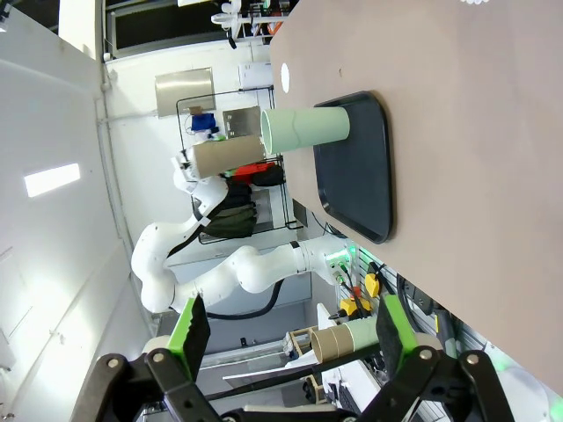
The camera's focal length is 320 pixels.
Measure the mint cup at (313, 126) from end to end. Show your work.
Real size ≈ 17.0 cm
Edges: (262, 132), (349, 123)
Apparent size = √((349 − 262)² + (132 − 123)²) = 87 px
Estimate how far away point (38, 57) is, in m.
1.82
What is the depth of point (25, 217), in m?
1.78
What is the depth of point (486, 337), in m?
0.31
